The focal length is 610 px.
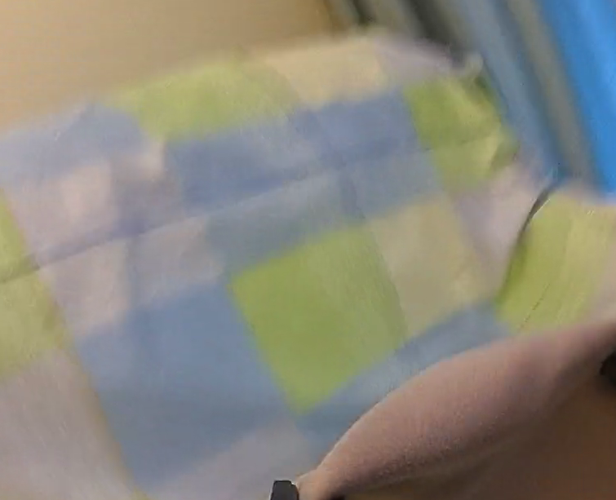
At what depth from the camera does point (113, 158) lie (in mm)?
528

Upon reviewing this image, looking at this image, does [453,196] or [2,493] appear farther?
[453,196]

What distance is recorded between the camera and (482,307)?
2.468ft

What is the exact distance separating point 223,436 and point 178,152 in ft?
0.88

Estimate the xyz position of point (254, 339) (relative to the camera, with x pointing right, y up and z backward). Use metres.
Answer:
(-0.050, -0.083, -0.560)

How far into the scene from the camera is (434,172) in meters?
0.74

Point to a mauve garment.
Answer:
(494, 398)

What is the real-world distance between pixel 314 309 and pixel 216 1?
1.902 feet

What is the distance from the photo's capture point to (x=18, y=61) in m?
0.75

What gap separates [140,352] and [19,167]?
194 mm

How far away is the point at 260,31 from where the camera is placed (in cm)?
96.1

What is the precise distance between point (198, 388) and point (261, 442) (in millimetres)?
84

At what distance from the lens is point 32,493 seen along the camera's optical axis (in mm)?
413

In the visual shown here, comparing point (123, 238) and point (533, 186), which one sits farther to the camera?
point (533, 186)

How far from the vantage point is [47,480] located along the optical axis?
1.386 feet

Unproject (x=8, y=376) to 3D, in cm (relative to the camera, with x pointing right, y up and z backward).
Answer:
(-23.0, -9.0, -41.8)

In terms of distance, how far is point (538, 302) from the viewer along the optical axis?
2.345ft
